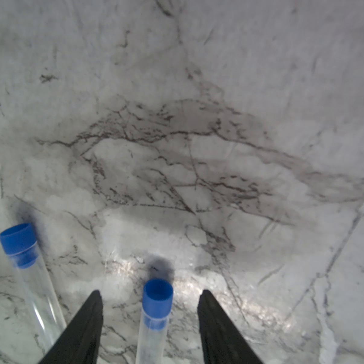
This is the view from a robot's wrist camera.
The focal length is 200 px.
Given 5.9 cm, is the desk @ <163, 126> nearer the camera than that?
No.
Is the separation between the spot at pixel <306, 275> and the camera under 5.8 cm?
No.
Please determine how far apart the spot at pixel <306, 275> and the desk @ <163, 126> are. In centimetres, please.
9.3 cm.
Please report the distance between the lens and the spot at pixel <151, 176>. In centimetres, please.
9.5 cm.
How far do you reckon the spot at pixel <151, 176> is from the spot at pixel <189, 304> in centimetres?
7.0 cm.
